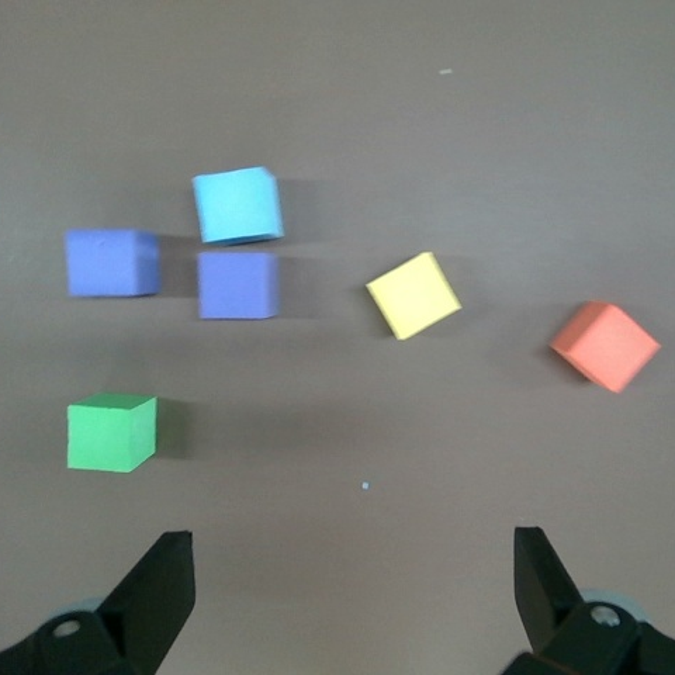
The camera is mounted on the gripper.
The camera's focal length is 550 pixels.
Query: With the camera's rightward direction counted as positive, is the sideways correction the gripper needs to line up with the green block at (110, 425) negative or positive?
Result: negative
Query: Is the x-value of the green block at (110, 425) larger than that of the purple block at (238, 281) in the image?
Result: no
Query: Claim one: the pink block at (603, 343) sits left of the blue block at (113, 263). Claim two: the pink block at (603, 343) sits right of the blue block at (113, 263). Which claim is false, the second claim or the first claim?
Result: the first claim
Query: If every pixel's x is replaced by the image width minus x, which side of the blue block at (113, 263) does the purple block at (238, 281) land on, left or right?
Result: left
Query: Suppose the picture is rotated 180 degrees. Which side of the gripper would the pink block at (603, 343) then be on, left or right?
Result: left
